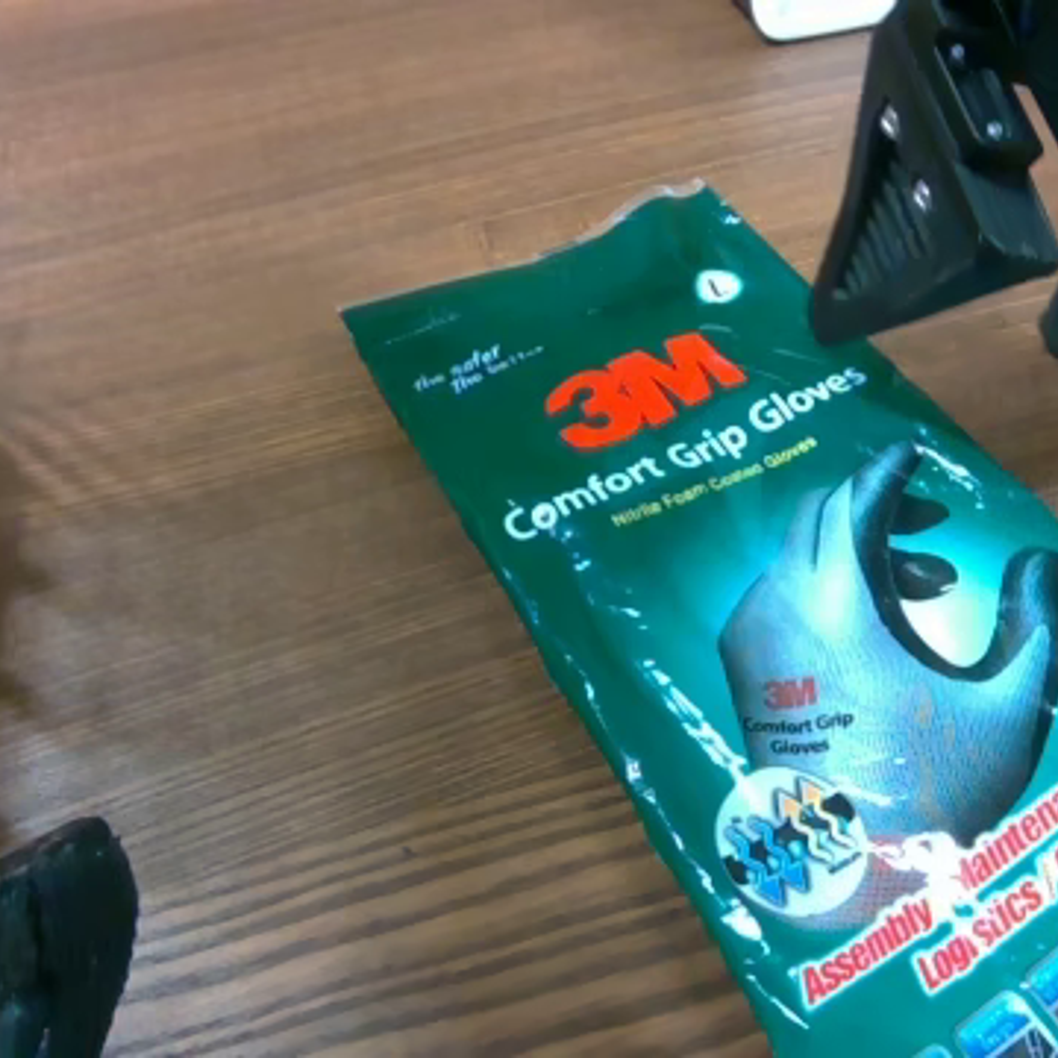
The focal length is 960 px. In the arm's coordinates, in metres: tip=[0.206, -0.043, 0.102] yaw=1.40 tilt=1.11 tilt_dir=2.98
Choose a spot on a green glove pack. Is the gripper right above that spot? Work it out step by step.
Green glove pack: pixel (897, 709)
Going straight down, the gripper lands: below the picture
Offset right in the picture: about 0.058 m
Offset up in the picture: about 0.069 m
Picture right, in the arm's axes = (cos(yaw), sin(yaw)) = (cos(1.40), sin(1.40)) = (0.170, 0.985)
Picture up, in the arm's axes = (-sin(yaw), cos(yaw)) = (-0.985, 0.170)
Move = offset right * picture right + offset up * picture up = 0.058 * (0.170, 0.985) + 0.069 * (-0.985, 0.170) = (-0.058, 0.069) m
Goal = tip + move = (0.206, -0.043) + (-0.058, 0.069) = (0.148, 0.026) m
Length of the move = sqrt((-0.058)^2 + 0.069^2) = 0.090 m
Lined up (within 0.02 m)? 0.090 >= 0.02, so no
